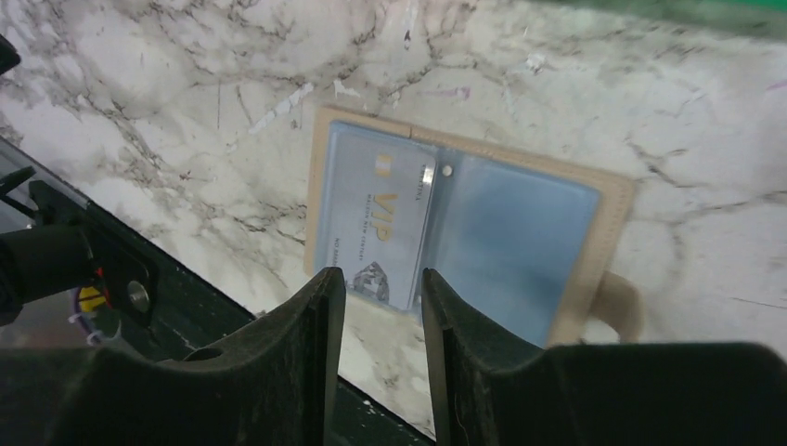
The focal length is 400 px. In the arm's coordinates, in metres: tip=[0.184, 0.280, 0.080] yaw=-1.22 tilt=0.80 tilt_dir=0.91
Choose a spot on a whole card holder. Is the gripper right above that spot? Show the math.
Whole card holder: pixel (441, 202)
Spot straight below the gripper: (443, 240)
Error right in the picture: about 0.000 m
Error up in the picture: about 0.019 m
Picture right, in the arm's axes = (cos(yaw), sin(yaw)) = (cos(-1.22), sin(-1.22)) = (0.344, -0.939)
Picture up, in the arm's axes = (-sin(yaw), cos(yaw)) = (0.939, 0.344)
Move = error right * picture right + error up * picture up = 0.000 * (0.344, -0.939) + 0.019 * (0.939, 0.344) = (0.018, 0.007) m
Goal = tip + move = (0.184, 0.280) + (0.018, 0.007) = (0.202, 0.287) m
Distance to move = sqrt(0.018^2 + 0.007^2) = 0.019 m
Lined up (within 0.02 m)? 0.019 < 0.02, so yes
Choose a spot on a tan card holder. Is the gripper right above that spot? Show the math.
Tan card holder: pixel (599, 295)
Spot straight below the gripper: (443, 240)
Error right in the picture: about 0.072 m
Error up in the picture: about -0.019 m
Picture right, in the arm's axes = (cos(yaw), sin(yaw)) = (cos(-1.22), sin(-1.22)) = (0.344, -0.939)
Picture up, in the arm's axes = (-sin(yaw), cos(yaw)) = (0.939, 0.344)
Move = error right * picture right + error up * picture up = 0.072 * (0.344, -0.939) + (-0.019) * (0.939, 0.344) = (0.007, -0.074) m
Goal = tip + move = (0.184, 0.280) + (0.007, -0.074) = (0.191, 0.206) m
Distance to move = sqrt(0.007^2 + (-0.074)^2) = 0.074 m
Lined up (within 0.02 m)? 0.074 >= 0.02, so no
